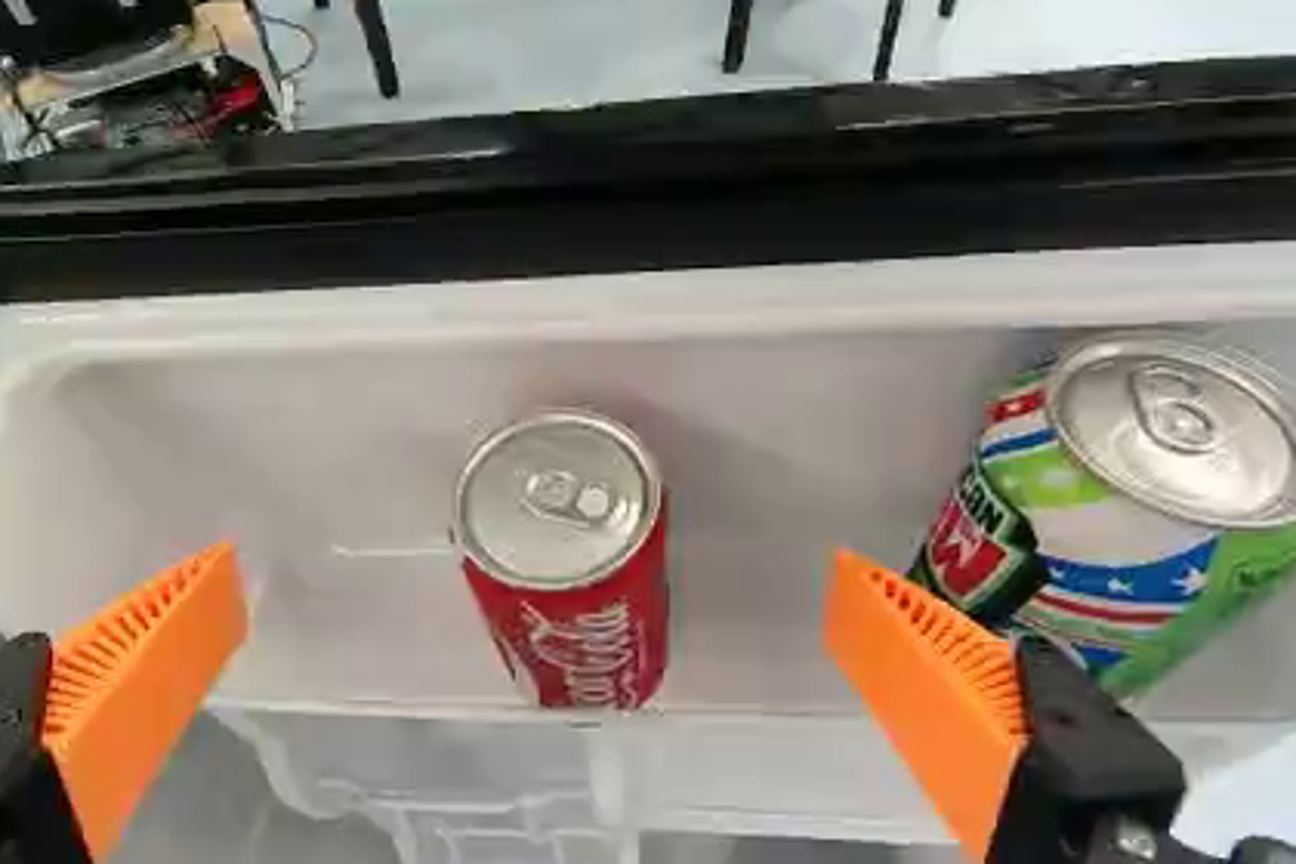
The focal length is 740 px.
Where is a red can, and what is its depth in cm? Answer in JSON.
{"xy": [569, 597], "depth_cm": 17.3}
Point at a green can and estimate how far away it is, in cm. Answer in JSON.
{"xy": [1155, 526], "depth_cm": 14.7}
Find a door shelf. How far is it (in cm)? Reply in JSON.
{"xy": [303, 325], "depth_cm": 18.6}
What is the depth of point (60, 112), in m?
1.344
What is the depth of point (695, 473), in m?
0.241
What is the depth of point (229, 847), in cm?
63.5
